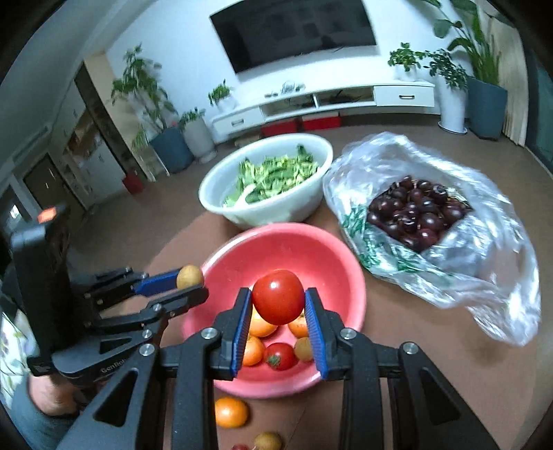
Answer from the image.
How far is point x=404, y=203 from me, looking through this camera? 26.0 cm.
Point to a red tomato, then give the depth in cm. x=278, y=297, 10.7 cm
